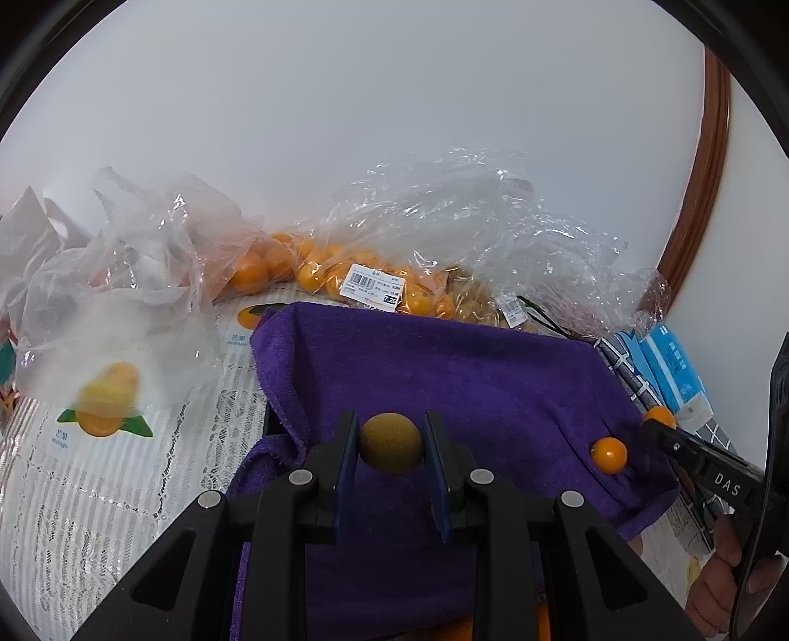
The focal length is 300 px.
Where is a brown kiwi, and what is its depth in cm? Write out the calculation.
Location: (391, 443)
Edges: (391, 412), (391, 474)
Span in the image = 474 - 412 = 62 px
Actual span ≈ 2.4 cm
Depth = focal length · actual span / span in the image = 300 · 2.4 / 62 = 11.6 cm
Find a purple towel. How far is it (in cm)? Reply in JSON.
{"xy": [469, 375], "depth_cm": 25.8}
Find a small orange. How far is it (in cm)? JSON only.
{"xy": [609, 455], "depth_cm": 18.7}
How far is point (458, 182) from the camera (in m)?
0.328
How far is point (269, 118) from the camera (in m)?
0.253
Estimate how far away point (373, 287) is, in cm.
29.5
